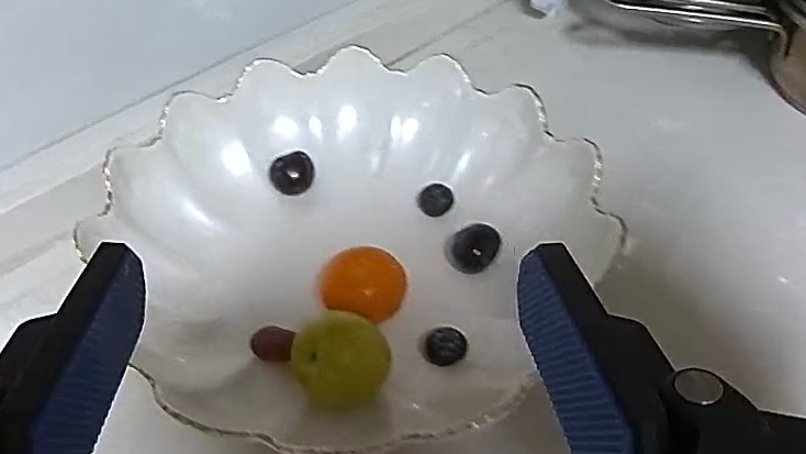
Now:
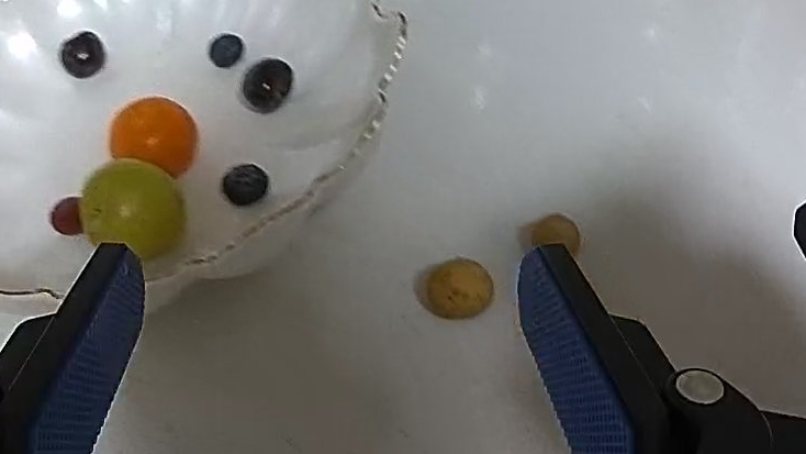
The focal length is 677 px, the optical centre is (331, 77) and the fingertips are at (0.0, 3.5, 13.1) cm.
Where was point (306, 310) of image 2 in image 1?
out of view
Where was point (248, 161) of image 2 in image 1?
[451, 324]
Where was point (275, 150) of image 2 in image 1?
[476, 315]
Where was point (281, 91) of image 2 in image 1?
[488, 257]
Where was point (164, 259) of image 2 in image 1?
[365, 411]
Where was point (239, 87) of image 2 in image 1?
[448, 244]
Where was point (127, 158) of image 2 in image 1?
[346, 311]
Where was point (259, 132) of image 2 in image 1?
[463, 294]
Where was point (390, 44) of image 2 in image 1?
[608, 245]
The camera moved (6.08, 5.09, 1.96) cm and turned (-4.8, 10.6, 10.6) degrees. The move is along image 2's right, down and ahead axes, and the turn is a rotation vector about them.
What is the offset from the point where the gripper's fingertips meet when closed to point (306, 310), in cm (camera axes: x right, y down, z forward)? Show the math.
In image 1: out of view, so can't triangulate
Depth ≈ 28.2 cm
Right of the camera ≈ -1.1 cm
Down from the camera ≈ 10.1 cm
Offset = (right, down, depth) − fingertips = (-1.1, 10.1, 28.2) − (0.0, 3.5, 13.1) = (-1.1, 6.6, 15.1) cm
Between the fingers? no
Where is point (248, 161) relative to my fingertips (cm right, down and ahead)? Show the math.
In image 1: (451, 324)
Lens distortion: too large to triangulate
Depth ≈ 34.0 cm
Right of the camera = (x − centre x) × depth ÷ focal length = (248 − 331) × 34.0 ÷ 677 = -4.2 cm
Down from the camera = (y − centre y) × depth ÷ focal length = (161 − 77) × 34.0 ÷ 677 = 4.2 cm
Offset = (right, down, depth) − fingertips = (-4.2, 4.2, 34.0) − (0.0, 3.5, 13.1) = (-4.2, 0.7, 20.9) cm
Between the fingers? no
